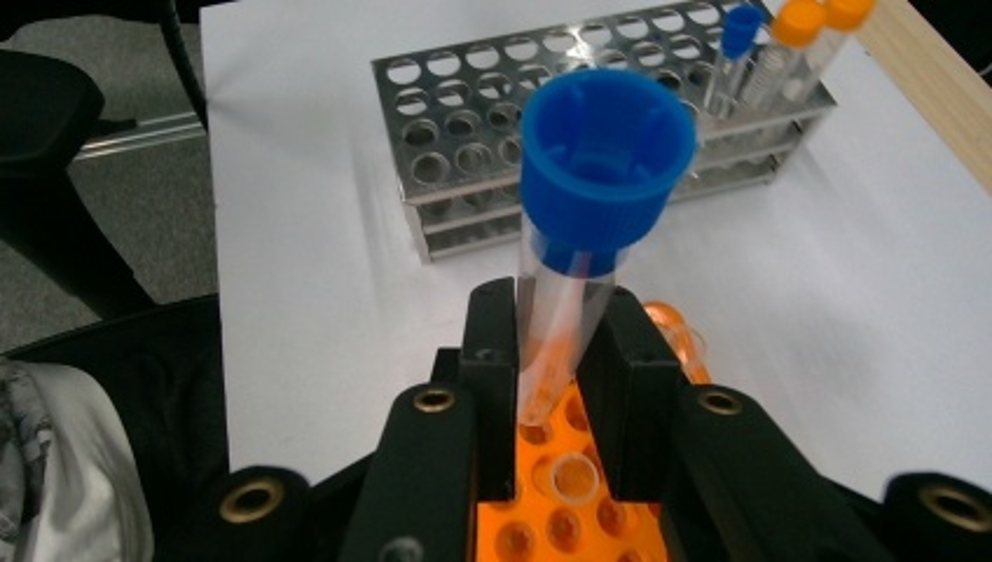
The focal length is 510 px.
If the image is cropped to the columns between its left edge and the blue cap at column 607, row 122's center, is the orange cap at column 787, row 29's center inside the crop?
No
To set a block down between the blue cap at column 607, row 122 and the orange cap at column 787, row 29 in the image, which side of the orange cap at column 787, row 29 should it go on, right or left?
Left
